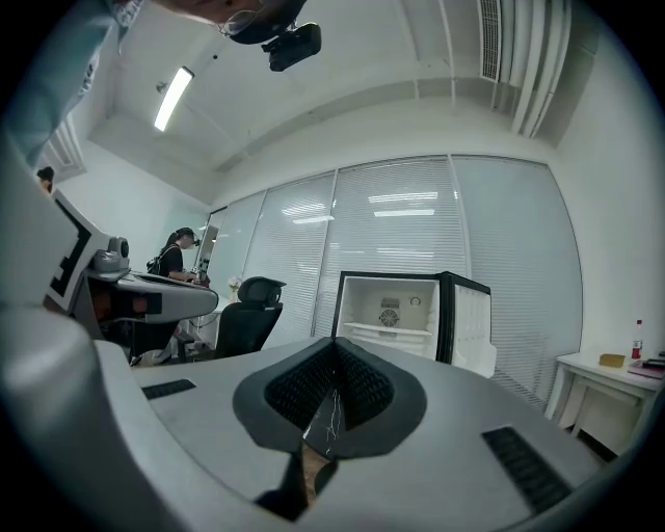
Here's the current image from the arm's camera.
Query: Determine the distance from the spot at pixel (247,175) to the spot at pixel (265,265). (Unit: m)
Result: Best guess: 2.11 meters.
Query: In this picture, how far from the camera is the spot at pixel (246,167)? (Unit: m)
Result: Somewhere near 2.71 meters.
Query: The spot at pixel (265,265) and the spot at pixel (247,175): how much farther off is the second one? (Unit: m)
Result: Something like 0.87 meters.
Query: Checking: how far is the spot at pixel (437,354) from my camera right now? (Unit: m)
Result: Roughly 0.44 meters.
